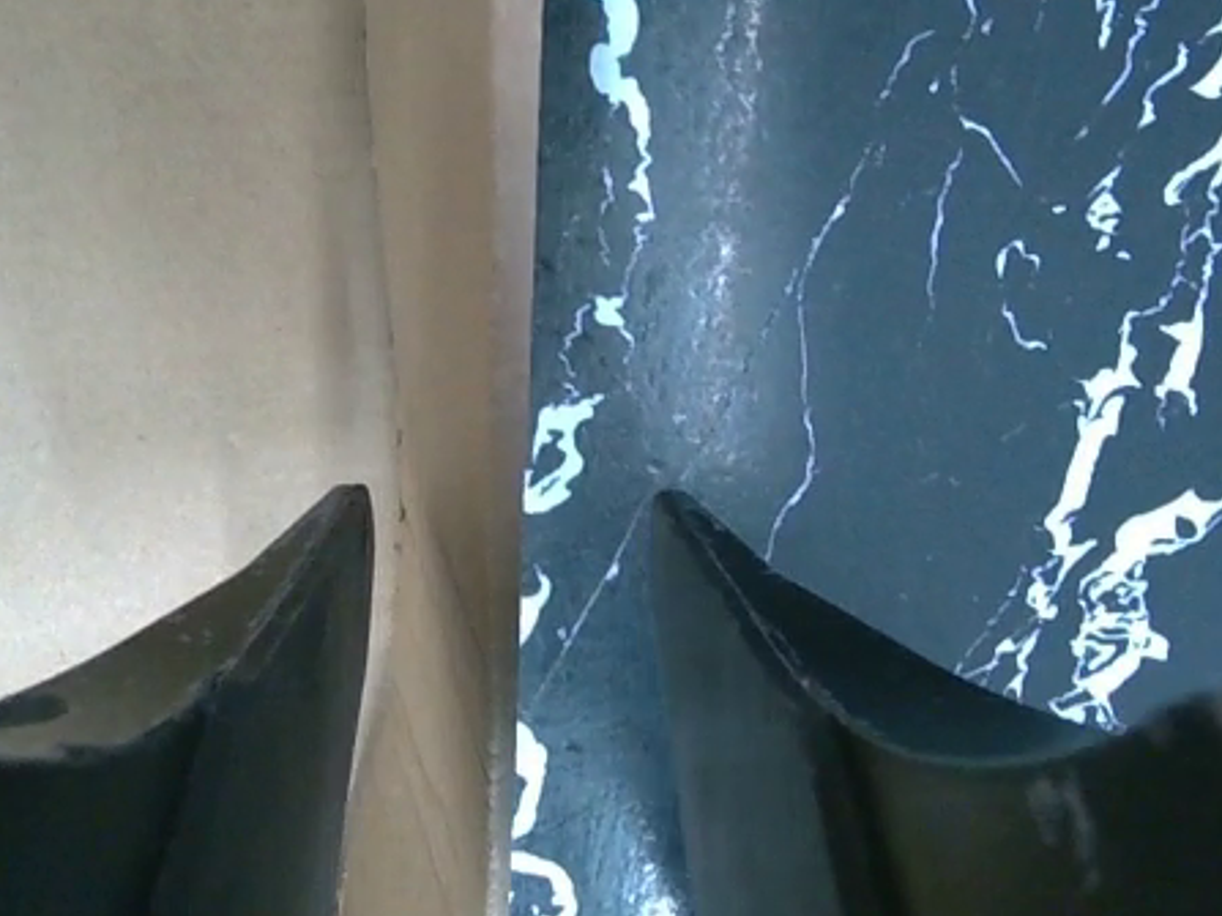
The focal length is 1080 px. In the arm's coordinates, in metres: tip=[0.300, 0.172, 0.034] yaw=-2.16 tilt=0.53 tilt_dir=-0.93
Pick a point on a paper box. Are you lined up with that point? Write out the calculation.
Paper box: at (88, 47)
Where the gripper would land: (481, 440)
Offset right in the image ≈ -0.050 m
Offset up in the image ≈ 0.062 m
Image right, in the arm's axes = (cos(yaw), sin(yaw)) = (cos(-2.16), sin(-2.16)) = (-0.556, -0.831)
Image up, in the arm's axes = (-sin(yaw), cos(yaw)) = (0.831, -0.556)
Move = offset right · image right + offset up · image up = -0.050 · (-0.556, -0.831) + 0.062 · (0.831, -0.556) = (0.079, 0.007) m
Goal = tip + move = (0.300, 0.172) + (0.079, 0.007) = (0.379, 0.179) m
Distance to move = √(0.079² + 0.007²) = 0.079 m
Lined up (within 0.02 m)? 0.079 ≥ 0.02, so no
